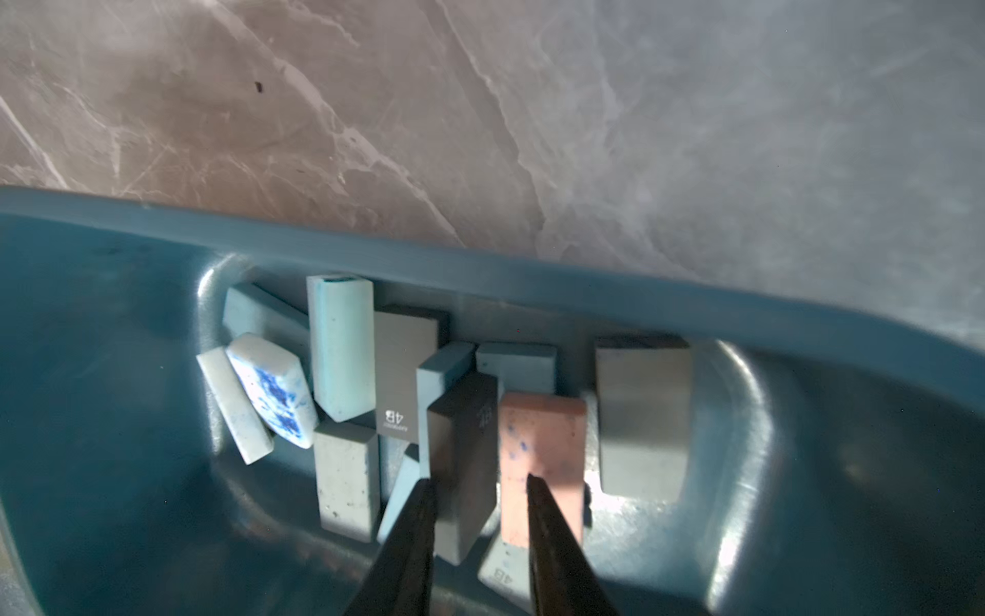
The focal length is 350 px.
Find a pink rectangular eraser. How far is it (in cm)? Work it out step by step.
Pixel: (542, 422)
Edges: (500, 469), (584, 469)
Span in pixels = 584 − 500 = 84 px
Real span ≈ 2.4 cm
Depth = focal length × real span ÷ span in pixels = 350 × 2.4 ÷ 84 = 10.0 cm
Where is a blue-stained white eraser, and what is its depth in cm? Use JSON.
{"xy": [268, 366], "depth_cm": 11.4}
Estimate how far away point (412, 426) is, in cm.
12.1
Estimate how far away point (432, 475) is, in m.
0.093
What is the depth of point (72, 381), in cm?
11.9
